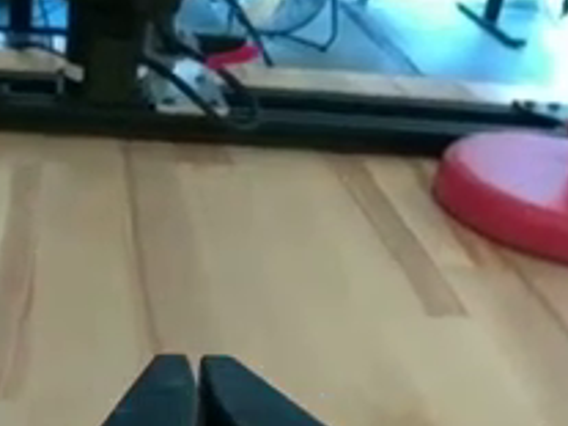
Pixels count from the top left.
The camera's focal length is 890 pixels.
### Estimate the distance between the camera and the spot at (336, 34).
159.4 inches.

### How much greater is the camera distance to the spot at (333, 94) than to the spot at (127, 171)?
5.3 inches.

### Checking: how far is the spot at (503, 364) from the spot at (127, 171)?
9.9 inches.

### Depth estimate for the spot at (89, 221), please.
19.2 inches.

